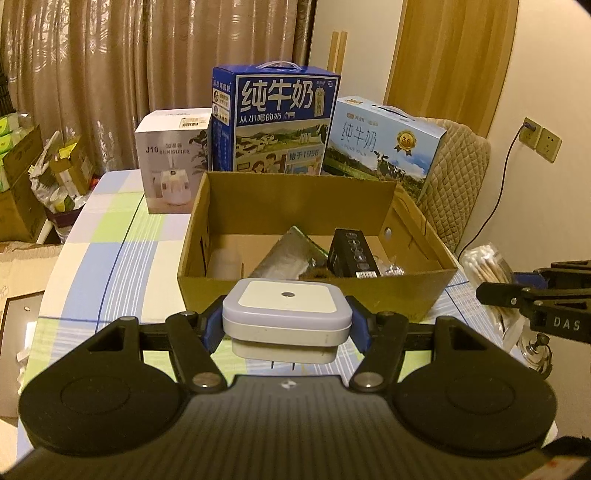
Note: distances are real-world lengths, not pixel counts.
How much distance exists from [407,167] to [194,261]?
49.8cm

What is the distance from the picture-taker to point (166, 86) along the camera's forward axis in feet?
3.880

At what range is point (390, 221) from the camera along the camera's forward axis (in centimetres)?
48.3

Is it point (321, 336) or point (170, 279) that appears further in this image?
point (170, 279)

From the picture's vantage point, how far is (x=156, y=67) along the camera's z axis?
1.077 metres

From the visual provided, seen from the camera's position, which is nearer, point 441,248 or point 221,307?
point 221,307

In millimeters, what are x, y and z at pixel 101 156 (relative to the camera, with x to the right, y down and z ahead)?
(-1095, -456, 1305)

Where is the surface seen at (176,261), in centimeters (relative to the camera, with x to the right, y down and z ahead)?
(-18.6, 4.6, 42.9)

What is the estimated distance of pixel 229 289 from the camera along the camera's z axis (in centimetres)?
26.5

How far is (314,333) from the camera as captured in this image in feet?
0.364

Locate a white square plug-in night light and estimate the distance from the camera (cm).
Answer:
(286,314), 11.2 cm

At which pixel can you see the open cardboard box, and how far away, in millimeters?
[382,291], 300 millimeters

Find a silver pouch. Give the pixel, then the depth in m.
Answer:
(288, 255), 0.408 m

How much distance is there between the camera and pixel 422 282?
30.2 cm

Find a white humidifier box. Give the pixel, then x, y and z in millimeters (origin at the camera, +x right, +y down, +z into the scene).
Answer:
(172, 163), at (-205, -126, 448)

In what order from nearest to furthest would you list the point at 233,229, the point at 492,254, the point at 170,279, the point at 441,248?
the point at 492,254
the point at 441,248
the point at 170,279
the point at 233,229

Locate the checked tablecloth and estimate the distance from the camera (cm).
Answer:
(111, 259), 40.8 cm

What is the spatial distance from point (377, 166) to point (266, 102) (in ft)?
1.072

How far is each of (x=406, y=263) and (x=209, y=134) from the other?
16.03 inches

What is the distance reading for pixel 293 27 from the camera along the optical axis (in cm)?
107.4

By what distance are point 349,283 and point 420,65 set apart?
0.684 m

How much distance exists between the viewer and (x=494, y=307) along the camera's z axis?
17.3 centimetres

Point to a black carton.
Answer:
(353,253)
